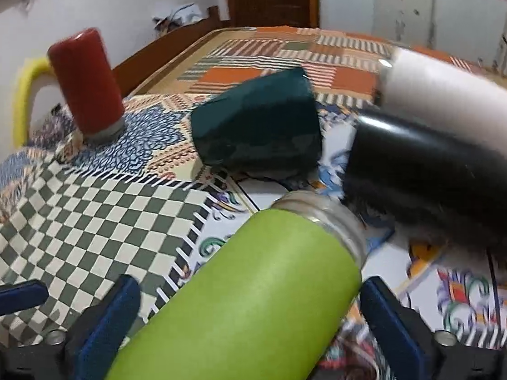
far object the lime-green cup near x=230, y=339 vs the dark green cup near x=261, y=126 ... The dark green cup
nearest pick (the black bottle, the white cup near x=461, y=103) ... The black bottle
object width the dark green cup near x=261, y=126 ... 3.4 in
